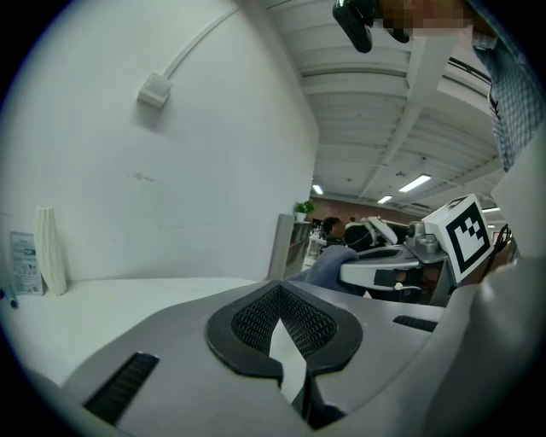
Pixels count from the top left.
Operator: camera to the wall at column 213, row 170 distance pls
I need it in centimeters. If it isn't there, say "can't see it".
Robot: 50.3 cm
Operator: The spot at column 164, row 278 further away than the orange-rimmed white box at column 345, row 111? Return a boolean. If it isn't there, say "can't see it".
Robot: can't see it
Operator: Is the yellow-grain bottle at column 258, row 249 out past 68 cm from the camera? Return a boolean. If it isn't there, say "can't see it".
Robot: can't see it
